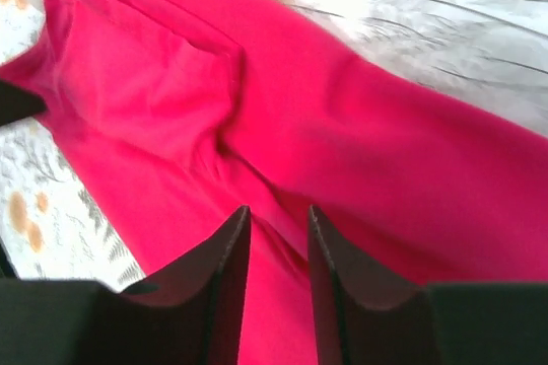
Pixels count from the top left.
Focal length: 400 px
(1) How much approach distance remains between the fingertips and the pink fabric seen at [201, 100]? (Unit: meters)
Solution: ~0.078 m
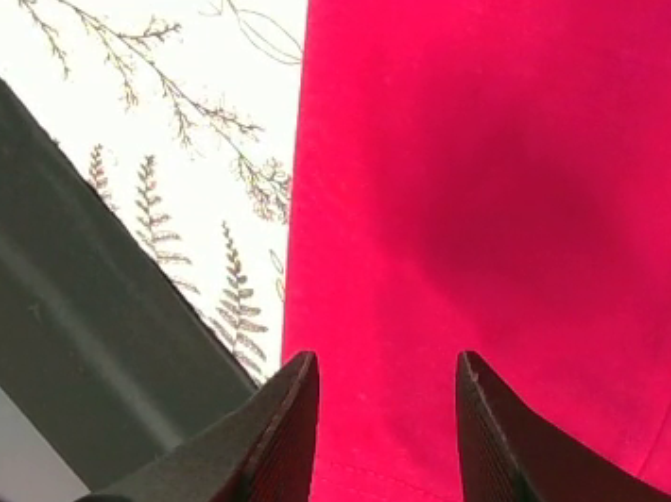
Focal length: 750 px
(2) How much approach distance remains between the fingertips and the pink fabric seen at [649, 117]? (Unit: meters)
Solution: ~0.030 m
